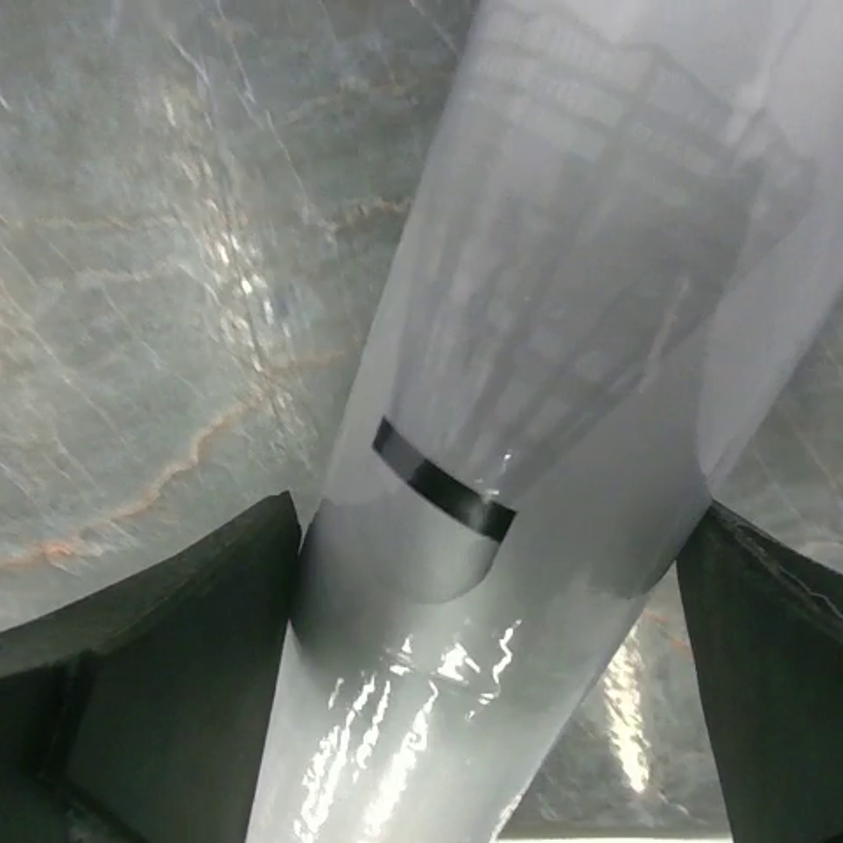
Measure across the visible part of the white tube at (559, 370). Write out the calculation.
Physical size ~ 5.8 cm
Opposite edges: (393, 265), (718, 471)
Apparent size = sqrt((718 - 393)**2 + (471 - 265)**2) = 385 px
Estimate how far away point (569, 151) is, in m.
0.10
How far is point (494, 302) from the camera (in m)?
0.10
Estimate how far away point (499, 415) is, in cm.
10.7
